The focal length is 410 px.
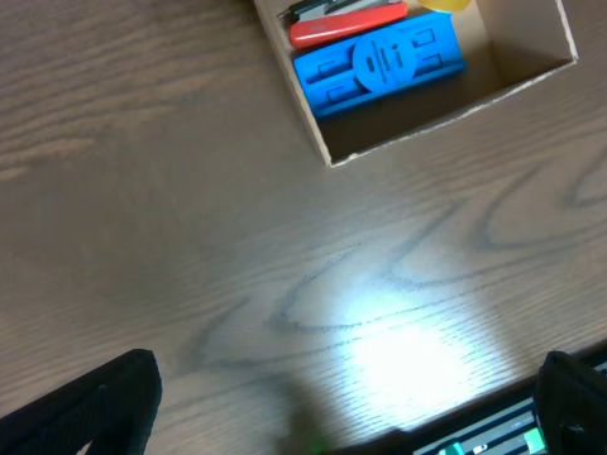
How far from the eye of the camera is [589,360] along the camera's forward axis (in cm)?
39.1

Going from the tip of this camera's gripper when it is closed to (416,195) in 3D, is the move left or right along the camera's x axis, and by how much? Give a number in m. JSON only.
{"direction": "right", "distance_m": 0.098}

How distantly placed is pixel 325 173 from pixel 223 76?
0.403 feet

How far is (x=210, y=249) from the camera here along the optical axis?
38.6cm

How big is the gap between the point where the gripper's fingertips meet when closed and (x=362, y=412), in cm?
35.1

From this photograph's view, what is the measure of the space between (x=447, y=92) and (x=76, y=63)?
0.323 metres

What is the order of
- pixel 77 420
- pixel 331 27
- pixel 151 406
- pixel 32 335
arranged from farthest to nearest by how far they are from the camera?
1. pixel 32 335
2. pixel 331 27
3. pixel 151 406
4. pixel 77 420

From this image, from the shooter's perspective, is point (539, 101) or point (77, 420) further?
point (539, 101)

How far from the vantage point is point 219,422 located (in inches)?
16.10

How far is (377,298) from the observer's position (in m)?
0.392

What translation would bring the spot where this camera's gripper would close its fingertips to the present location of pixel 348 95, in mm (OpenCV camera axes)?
(30, -146, 252)

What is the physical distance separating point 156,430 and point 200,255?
178 mm

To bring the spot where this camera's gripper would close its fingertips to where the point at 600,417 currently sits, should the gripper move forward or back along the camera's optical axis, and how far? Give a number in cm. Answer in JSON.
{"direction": "back", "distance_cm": 2.9}

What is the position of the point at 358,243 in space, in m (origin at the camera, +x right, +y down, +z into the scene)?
(0.052, 0.015, 0.384)

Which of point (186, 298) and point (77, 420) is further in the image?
point (186, 298)

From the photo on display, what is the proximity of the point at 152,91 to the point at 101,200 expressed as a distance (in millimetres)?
106

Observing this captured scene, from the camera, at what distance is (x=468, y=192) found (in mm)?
377

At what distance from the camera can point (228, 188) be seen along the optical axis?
0.379m

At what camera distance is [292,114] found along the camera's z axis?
1.212 feet

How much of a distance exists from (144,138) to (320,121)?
0.155 m

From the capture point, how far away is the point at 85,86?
0.368 m

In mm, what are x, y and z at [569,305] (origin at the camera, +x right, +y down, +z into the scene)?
(271, 79, 391)

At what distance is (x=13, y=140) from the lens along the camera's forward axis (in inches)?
14.76

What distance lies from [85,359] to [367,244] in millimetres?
284

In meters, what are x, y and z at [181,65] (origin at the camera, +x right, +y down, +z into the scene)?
(-0.104, -0.140, 0.365)

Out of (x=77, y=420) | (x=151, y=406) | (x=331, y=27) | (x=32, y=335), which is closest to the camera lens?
(x=77, y=420)
